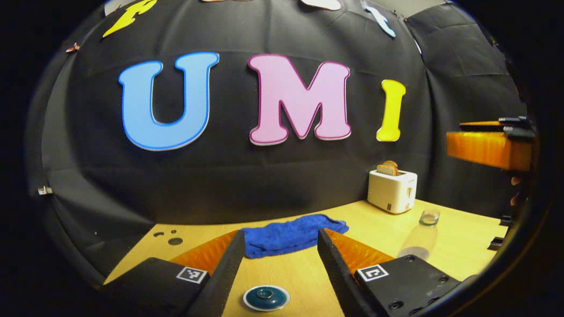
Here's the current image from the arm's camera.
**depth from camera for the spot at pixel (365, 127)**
55.5cm, roughly.

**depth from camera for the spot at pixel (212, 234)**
52.4cm, roughly.

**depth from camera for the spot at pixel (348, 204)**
67.5cm, roughly.

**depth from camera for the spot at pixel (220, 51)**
38.7cm, roughly.

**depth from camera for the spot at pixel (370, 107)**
53.5cm, roughly.

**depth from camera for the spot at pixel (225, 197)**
52.6cm, roughly.

